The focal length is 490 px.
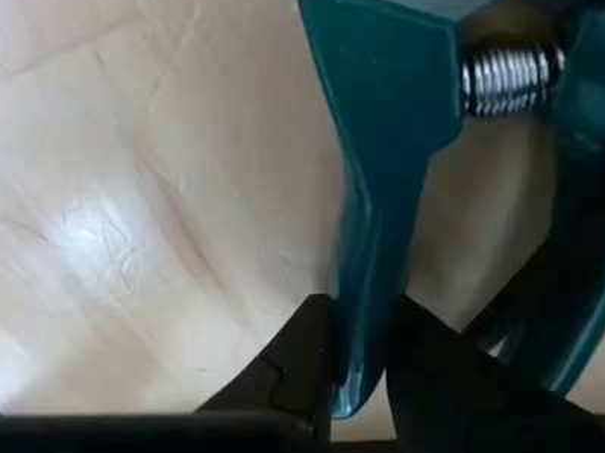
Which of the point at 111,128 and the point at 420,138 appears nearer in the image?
the point at 420,138

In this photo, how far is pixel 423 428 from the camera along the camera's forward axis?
0.243 feet

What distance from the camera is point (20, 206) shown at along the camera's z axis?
116 mm

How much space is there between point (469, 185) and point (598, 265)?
27 mm

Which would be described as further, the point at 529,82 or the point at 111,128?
the point at 111,128

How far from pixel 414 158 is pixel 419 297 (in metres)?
0.039

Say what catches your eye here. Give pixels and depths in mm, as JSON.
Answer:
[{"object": "spring", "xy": [508, 76], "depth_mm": 65}]

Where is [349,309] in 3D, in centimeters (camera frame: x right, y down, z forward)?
(0.9, 1.5, 9.0)

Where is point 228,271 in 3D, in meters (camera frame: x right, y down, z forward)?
(-0.017, 0.011, 0.114)

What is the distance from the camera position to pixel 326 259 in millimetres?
104

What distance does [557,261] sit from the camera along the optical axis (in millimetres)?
86

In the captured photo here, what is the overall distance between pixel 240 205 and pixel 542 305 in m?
0.062

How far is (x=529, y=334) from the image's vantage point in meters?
0.095

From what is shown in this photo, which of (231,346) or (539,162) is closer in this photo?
(539,162)

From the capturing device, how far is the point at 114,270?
0.403 feet

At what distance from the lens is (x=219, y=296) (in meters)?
0.120

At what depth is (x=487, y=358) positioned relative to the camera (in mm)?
73
